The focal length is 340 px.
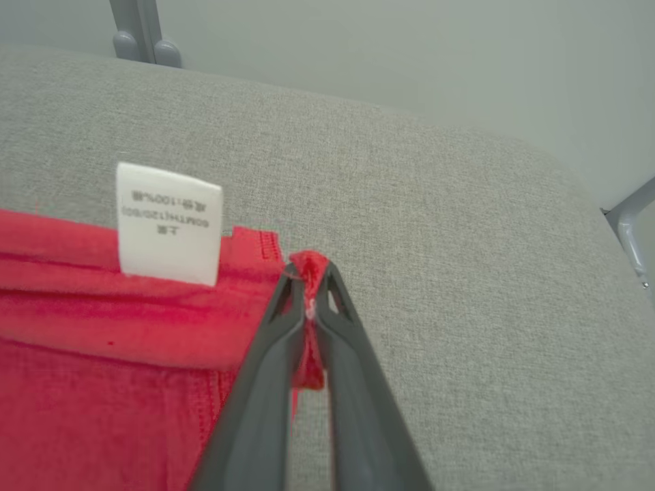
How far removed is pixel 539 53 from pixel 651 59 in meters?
0.163

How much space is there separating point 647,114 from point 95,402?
2.652 feet

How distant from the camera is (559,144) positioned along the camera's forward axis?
0.628 meters

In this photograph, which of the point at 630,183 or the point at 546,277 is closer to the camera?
the point at 546,277

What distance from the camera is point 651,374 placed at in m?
0.210

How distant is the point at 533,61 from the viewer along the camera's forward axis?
1.679ft

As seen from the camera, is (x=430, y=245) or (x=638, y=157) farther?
(x=638, y=157)

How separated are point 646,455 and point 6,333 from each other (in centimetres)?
30.6

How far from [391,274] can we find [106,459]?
15.3cm

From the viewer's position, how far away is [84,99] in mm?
218

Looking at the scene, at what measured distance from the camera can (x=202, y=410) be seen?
12.3 centimetres

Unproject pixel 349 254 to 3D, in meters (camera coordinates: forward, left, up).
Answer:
(0.194, -0.013, -0.005)

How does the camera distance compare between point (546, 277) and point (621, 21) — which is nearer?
point (546, 277)

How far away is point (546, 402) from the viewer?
17.7 cm

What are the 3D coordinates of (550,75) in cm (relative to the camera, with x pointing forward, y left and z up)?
(52.7, -33.6, 25.8)

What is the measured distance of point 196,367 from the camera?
0.130 metres

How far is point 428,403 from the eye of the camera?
0.160 metres
